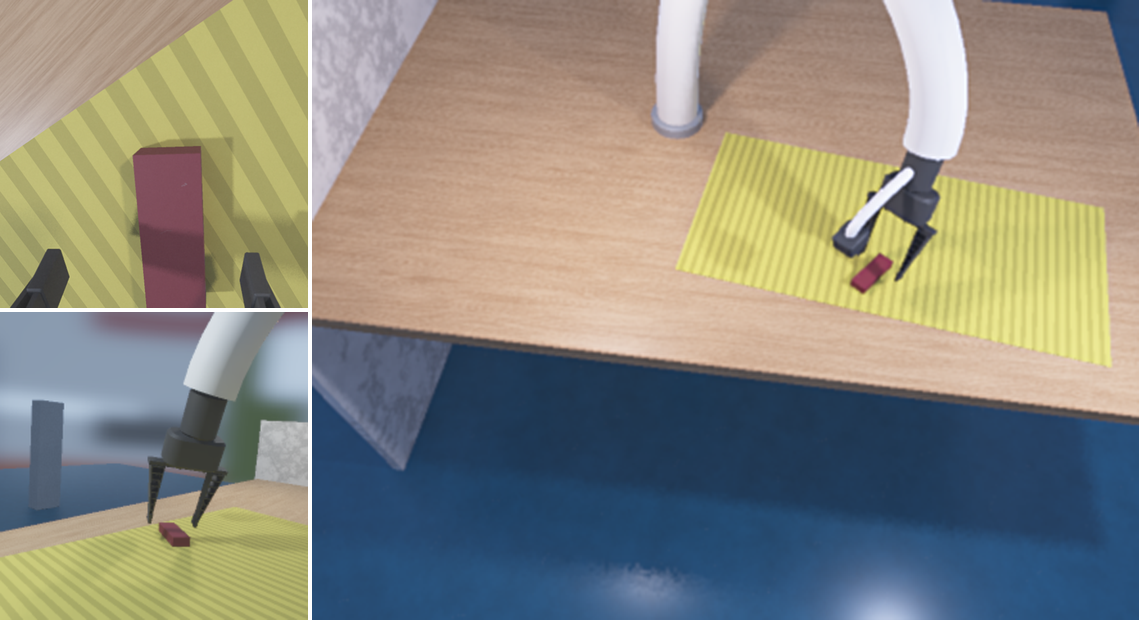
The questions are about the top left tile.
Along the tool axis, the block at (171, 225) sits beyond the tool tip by 14 mm.
